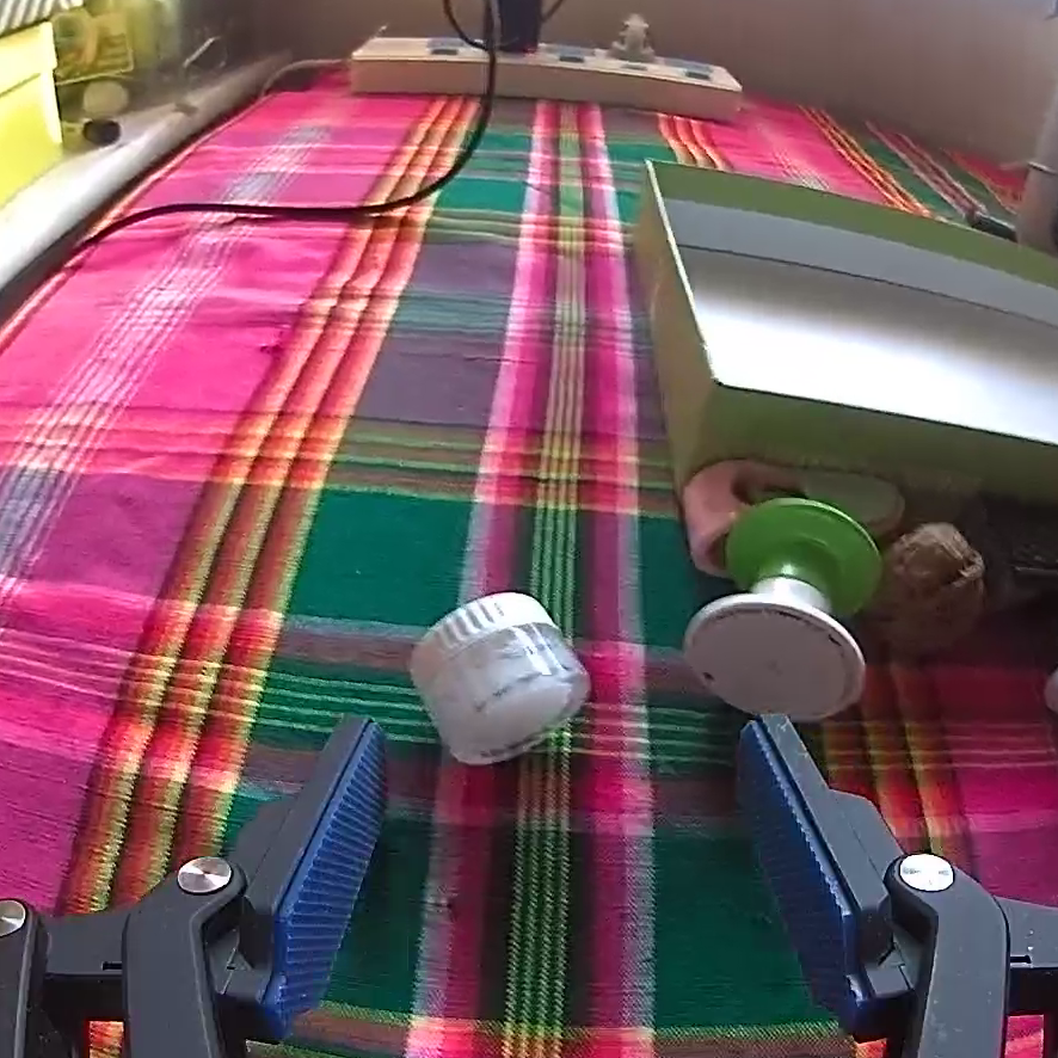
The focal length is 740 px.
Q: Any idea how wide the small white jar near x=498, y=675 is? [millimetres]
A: 25
